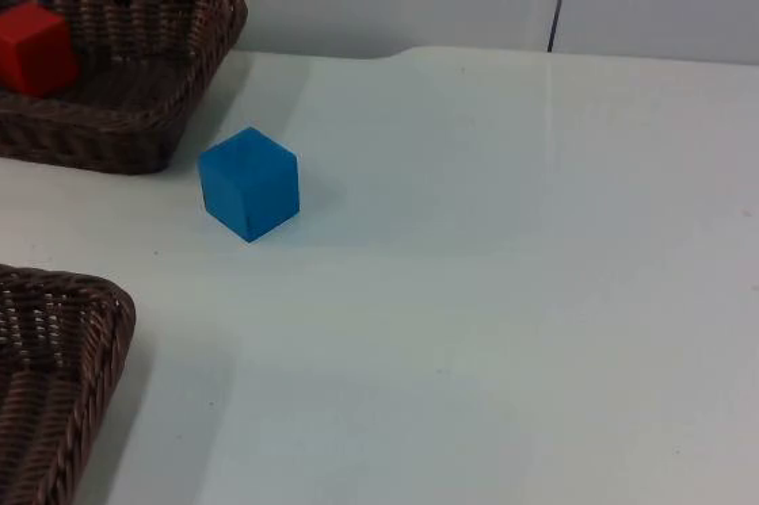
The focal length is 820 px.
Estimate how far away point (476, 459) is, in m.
0.454
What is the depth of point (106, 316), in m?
0.444
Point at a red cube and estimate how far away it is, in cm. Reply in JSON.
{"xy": [25, 41], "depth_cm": 61.9}
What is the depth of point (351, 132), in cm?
65.6
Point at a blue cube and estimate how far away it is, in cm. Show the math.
Pixel: (248, 172)
Edge pixels: (225, 141), (276, 225)
Span in pixels = √((276 - 225)² + (225 - 141)²) = 98 px
Physical span ≈ 6.6 cm
Depth = focal length · physical span / span in pixels = 820 · 6.6 / 98 = 55.2 cm
